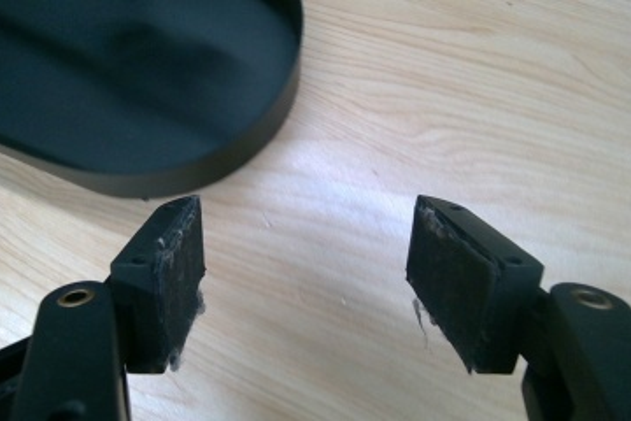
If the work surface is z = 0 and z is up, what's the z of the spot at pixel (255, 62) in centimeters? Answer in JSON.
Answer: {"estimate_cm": 0.0}
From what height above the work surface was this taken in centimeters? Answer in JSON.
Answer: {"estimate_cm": 16.8}
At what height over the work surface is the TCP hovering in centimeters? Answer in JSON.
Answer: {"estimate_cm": 5.9}
